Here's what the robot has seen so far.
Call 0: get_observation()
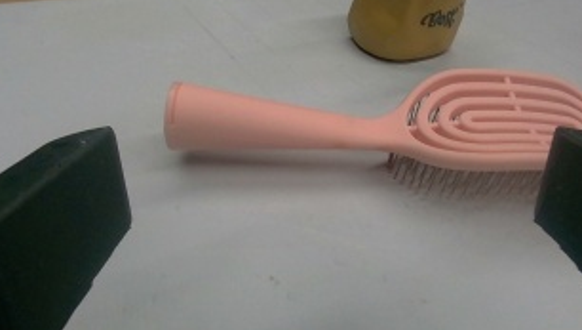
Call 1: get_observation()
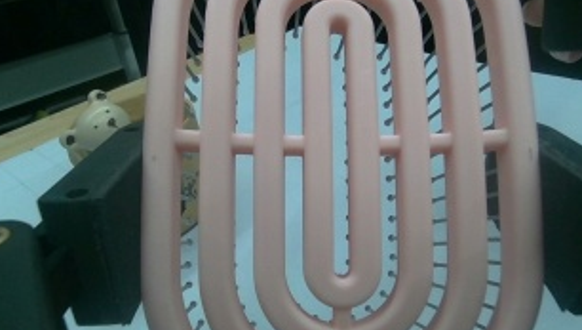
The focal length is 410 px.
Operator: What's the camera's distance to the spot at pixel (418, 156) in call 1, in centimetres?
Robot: 7.3 cm
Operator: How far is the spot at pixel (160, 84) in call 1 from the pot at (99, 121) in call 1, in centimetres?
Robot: 16.2 cm
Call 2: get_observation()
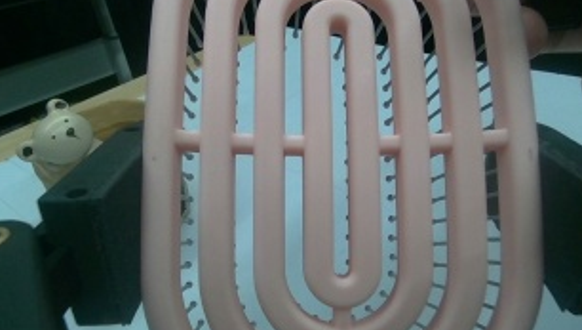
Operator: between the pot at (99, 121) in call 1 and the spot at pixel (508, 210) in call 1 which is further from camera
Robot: the pot at (99, 121) in call 1
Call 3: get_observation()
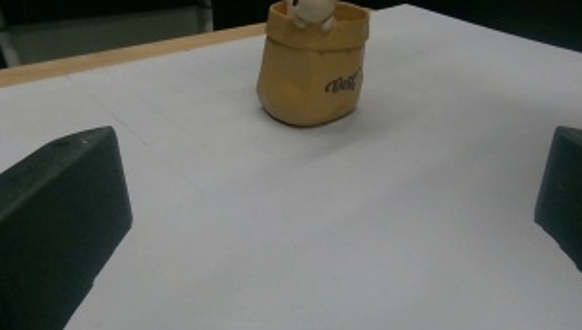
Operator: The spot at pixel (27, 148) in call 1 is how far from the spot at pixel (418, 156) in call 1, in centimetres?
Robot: 44.3 cm
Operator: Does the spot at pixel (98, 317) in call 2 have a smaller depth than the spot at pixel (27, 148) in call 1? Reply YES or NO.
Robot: YES
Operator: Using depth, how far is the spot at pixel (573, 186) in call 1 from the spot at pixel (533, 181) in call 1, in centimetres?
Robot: 0.6 cm
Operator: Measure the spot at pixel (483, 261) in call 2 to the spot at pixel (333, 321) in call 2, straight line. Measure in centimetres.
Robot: 2.8 cm
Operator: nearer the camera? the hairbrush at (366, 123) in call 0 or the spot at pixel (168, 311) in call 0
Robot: the spot at pixel (168, 311) in call 0
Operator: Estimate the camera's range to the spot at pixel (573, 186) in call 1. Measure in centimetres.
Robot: 6.6 cm
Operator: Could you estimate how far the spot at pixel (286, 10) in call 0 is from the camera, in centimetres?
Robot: 36.8 cm
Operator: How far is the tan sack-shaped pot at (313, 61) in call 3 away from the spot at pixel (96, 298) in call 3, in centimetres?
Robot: 19.5 cm
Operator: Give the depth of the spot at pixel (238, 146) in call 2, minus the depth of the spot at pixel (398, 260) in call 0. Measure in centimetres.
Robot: -9.1 cm
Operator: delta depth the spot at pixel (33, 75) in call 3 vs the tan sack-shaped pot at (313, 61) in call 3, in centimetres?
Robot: 9.5 cm
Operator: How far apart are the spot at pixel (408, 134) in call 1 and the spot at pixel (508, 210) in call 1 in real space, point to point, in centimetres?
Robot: 2.2 cm
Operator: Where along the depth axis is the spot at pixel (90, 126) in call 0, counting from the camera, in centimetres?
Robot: 22.1 cm
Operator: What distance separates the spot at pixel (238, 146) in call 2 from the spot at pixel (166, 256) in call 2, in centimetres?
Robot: 2.3 cm
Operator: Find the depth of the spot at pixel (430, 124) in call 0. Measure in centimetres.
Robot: 19.2 cm
